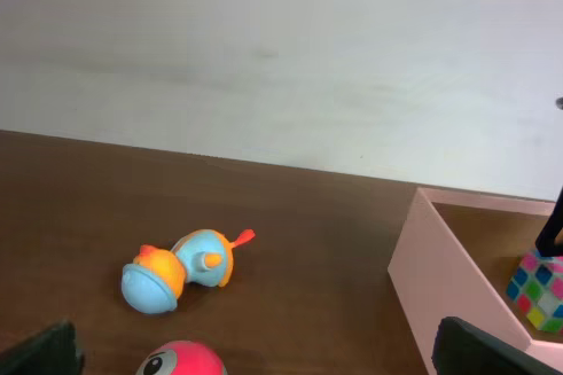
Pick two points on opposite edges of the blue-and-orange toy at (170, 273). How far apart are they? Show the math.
Actual size ≈ 9.8 cm
Opposite edges: (122, 287), (233, 257)
Apparent size = √((233 - 122)² + (287 - 257)²) = 115 px
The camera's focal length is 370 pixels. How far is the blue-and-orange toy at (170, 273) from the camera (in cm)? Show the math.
Depth = focal length × actual size / apparent size = 370 × 9.8 / 115 = 31.5 cm
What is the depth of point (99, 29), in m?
0.548
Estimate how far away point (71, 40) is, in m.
0.559
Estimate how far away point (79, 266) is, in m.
0.363
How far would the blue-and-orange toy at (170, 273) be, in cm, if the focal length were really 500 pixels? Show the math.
Depth = focal length × actual size / apparent size = 500 × 9.8 / 115 = 42.6 cm
